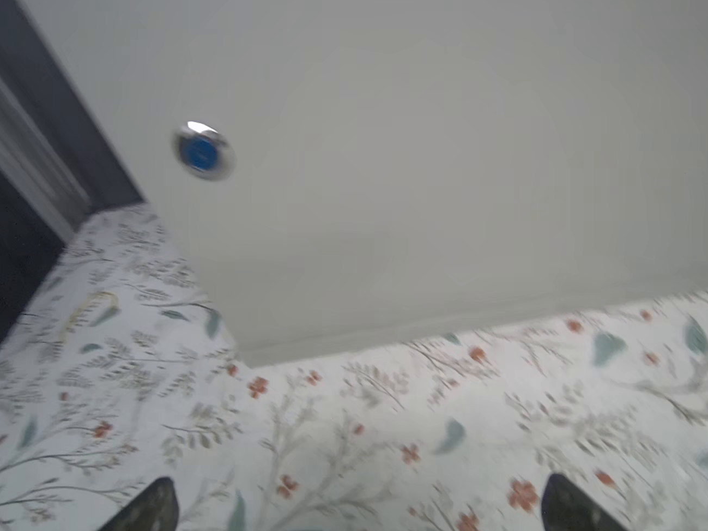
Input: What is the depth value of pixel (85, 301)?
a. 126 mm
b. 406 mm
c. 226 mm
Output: b
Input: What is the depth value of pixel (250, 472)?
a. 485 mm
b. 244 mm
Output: b
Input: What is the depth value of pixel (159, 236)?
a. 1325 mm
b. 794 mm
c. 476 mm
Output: c
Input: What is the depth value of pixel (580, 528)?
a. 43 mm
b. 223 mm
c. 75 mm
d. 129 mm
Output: c
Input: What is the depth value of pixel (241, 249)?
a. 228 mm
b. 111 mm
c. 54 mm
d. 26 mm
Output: a
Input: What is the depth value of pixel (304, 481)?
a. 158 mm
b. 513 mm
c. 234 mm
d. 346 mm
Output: c
